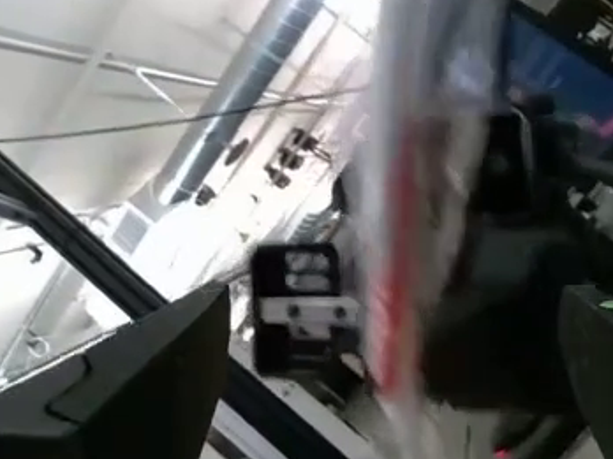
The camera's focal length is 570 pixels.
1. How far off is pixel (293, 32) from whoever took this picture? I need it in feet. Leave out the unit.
11.8
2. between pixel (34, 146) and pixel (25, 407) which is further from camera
pixel (34, 146)
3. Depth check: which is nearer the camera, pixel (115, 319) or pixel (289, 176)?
pixel (115, 319)
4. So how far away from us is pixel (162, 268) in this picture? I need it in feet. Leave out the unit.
14.5
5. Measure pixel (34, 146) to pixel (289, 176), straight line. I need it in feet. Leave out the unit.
7.9
